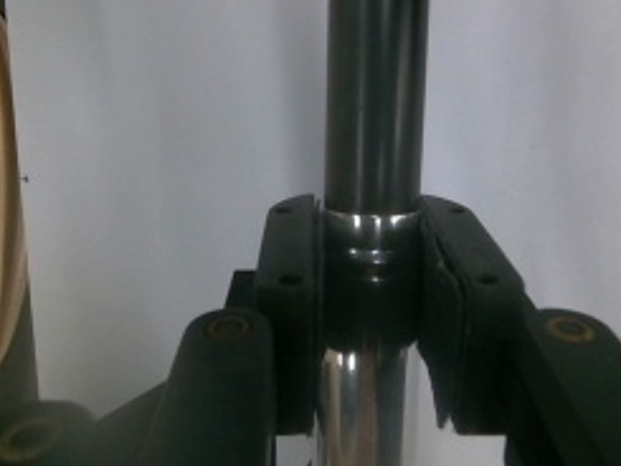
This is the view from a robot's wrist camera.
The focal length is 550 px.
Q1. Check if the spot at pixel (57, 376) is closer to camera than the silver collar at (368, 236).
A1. no

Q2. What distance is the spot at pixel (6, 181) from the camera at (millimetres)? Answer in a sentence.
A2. That's 239 mm.

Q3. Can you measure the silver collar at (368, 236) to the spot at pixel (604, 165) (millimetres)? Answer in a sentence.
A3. My estimate is 123 mm.

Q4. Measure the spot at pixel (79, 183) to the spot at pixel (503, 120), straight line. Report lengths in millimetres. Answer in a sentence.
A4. I'd say 143 mm.

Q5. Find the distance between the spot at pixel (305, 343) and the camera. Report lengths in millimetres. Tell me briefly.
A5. Approximately 69 mm.

